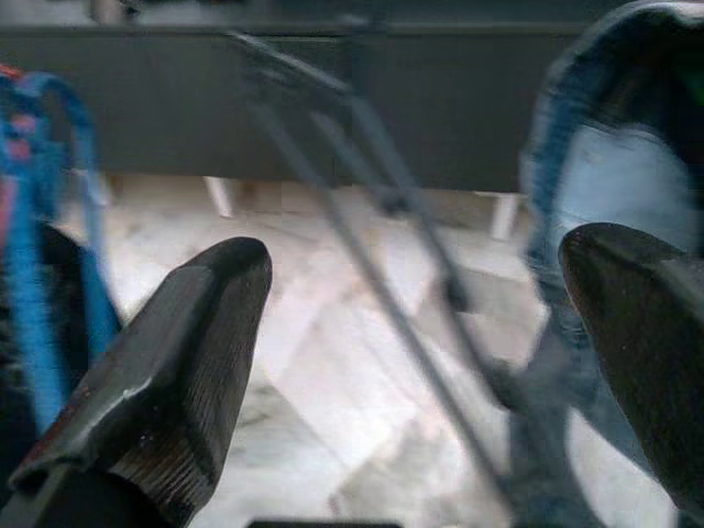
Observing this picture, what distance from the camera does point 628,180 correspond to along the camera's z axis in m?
0.309

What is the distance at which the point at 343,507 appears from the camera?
76.1 centimetres

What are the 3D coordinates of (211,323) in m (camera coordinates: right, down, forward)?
(-0.021, 0.011, 0.067)

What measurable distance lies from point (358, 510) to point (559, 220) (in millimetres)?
662

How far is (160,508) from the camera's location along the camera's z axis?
0.067 m

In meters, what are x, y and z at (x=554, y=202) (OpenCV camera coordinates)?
(0.149, -0.035, 0.317)

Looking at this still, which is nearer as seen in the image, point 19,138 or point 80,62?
point 19,138

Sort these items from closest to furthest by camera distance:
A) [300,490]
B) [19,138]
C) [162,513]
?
1. [162,513]
2. [19,138]
3. [300,490]

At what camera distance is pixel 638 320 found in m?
0.076

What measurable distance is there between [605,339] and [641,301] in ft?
0.056

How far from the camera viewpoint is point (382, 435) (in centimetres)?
83.3

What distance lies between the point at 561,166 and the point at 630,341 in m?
0.280

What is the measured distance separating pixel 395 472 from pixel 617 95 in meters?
0.704

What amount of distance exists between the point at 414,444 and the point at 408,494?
0.278 ft

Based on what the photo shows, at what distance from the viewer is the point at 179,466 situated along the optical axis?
0.217ft

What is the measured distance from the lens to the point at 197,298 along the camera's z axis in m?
0.068

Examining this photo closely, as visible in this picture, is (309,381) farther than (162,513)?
Yes

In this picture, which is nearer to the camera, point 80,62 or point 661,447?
point 661,447

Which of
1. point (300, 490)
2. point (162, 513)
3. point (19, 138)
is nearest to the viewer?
point (162, 513)

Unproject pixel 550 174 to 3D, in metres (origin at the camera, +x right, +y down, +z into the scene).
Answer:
(0.150, -0.057, 0.325)

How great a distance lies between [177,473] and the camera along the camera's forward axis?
0.066m

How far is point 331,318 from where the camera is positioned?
1.003 meters

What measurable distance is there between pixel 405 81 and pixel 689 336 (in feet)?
2.642
